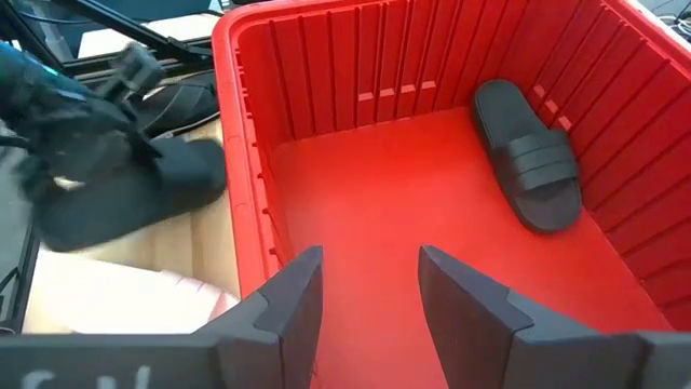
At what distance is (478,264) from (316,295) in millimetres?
383

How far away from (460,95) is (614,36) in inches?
8.03

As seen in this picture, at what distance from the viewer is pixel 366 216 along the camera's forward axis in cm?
45.9

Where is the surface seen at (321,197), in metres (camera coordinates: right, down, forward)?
(-0.028, 0.000, 0.475)

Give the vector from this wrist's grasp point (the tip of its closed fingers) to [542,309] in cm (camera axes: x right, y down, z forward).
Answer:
(2.7, 0.3, -4.3)

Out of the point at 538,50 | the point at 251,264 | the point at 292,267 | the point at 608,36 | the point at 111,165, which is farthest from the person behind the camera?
the point at 538,50

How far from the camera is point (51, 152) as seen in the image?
28.6 centimetres

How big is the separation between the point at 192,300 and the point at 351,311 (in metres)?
0.184

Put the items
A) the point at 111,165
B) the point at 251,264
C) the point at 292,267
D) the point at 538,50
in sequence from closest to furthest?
the point at 292,267
the point at 251,264
the point at 111,165
the point at 538,50

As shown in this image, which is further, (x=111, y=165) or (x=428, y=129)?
(x=428, y=129)

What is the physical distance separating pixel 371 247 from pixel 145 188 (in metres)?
0.279

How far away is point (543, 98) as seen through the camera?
0.485m

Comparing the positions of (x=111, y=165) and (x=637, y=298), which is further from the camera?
(x=637, y=298)

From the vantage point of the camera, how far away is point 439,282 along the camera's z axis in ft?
0.288

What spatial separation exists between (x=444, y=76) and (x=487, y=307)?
0.487 m

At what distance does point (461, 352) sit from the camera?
0.077 meters

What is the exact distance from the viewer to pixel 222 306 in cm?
39.5

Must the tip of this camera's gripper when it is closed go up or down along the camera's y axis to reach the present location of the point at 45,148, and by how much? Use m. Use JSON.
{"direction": "up", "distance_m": 0.058}

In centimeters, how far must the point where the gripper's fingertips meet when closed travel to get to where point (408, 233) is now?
34.6

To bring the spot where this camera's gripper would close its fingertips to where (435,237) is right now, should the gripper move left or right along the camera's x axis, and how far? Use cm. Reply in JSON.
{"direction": "right", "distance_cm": 10.8}

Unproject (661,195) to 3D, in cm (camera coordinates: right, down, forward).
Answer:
(33.1, -0.2, 35.8)

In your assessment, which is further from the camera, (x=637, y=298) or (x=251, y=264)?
(x=637, y=298)

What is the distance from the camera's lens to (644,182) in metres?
0.373

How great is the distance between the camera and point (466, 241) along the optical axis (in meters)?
0.439

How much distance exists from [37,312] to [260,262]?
36.8 cm

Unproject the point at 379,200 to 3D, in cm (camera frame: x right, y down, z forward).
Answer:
(5.0, 0.5, 47.2)

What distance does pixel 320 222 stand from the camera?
17.89 inches
